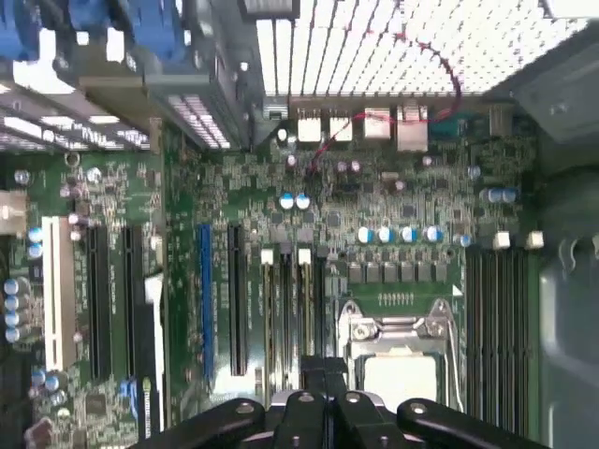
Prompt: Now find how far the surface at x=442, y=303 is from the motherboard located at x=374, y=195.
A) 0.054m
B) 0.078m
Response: B

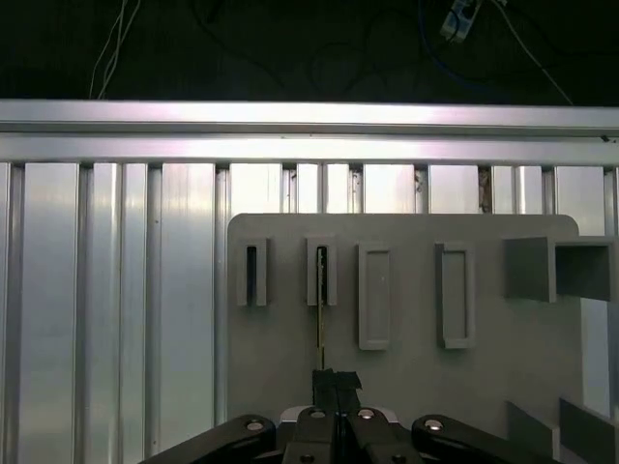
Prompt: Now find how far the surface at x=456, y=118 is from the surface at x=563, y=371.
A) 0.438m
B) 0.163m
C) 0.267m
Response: B

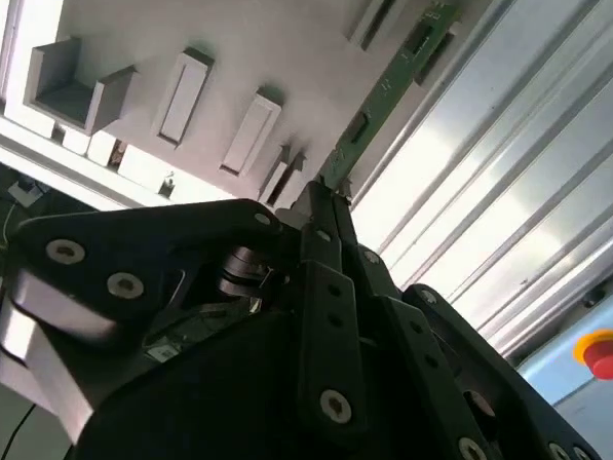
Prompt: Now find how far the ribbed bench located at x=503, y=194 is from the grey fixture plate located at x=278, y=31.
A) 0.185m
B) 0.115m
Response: A

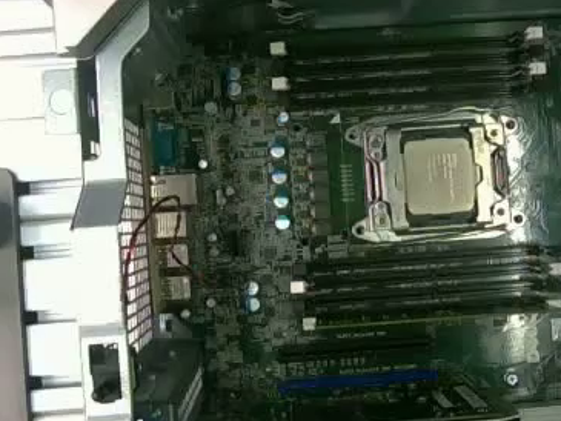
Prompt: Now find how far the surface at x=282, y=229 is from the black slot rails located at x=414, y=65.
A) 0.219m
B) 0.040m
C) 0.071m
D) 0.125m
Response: D

